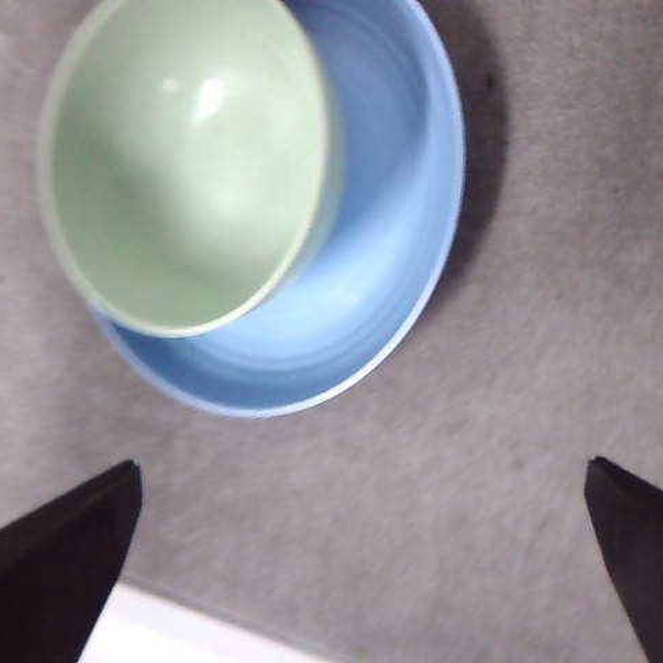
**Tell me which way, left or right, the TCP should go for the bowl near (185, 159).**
Left.

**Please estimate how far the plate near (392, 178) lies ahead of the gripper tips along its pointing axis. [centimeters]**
The plate near (392, 178) is 15.8 centimeters ahead.

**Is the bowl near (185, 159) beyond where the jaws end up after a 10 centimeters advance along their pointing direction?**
yes

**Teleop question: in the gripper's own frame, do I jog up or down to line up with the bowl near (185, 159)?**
In the tool frame, the vertical direction toward the bowl near (185, 159) is up.

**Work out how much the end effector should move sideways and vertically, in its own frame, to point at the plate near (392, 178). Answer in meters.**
The sideways and vertical offset from the gripper's axis to the plate near (392, 178) is 0.012 meters right and 0.037 meters up.

